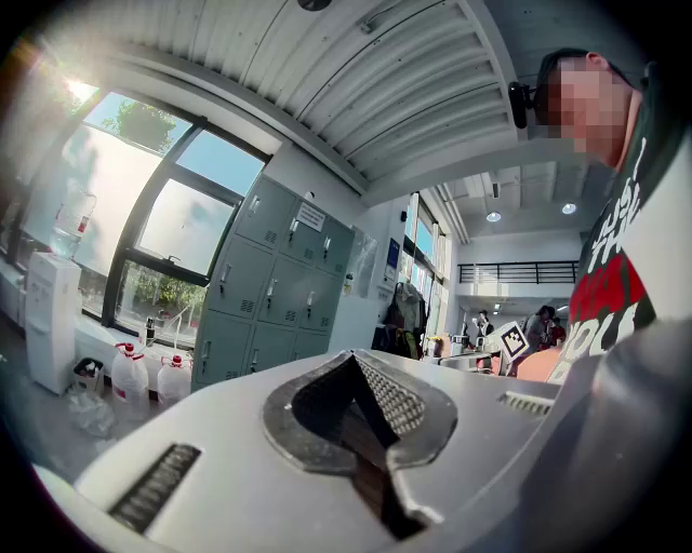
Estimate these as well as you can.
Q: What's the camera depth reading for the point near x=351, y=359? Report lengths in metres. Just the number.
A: 0.10
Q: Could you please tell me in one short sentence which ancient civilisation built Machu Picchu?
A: Machu Picchu was built by the Inca civilisation.
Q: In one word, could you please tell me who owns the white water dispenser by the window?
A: Unknown
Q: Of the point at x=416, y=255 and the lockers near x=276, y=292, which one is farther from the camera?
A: point at x=416, y=255
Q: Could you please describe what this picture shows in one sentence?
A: A fisheye view shows a gripper with dark, textured jaws in a bright room with grey-green lockers, large windows, a white water dispenser, and a person in a dark printed shirt on the right.
